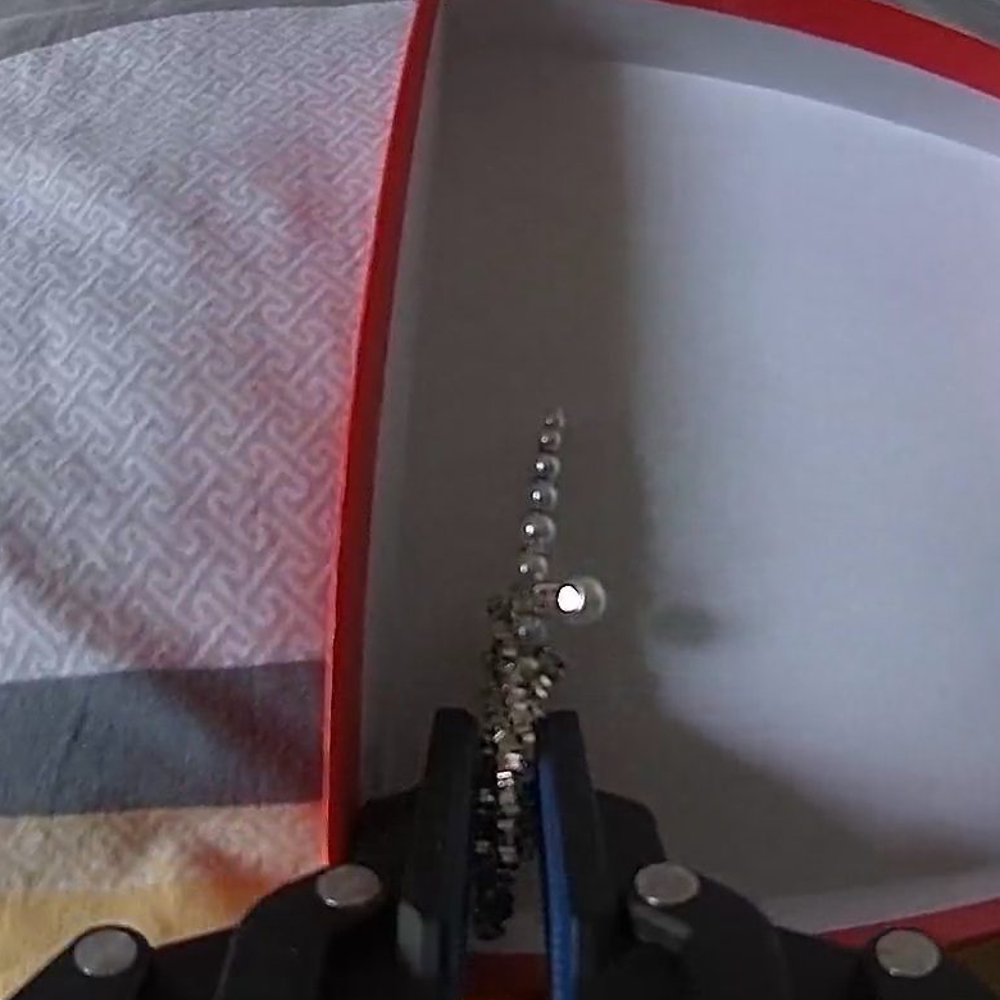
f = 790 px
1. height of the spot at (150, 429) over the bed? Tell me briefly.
It's 0 centimeters up.
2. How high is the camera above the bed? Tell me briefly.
It's 12 centimeters up.
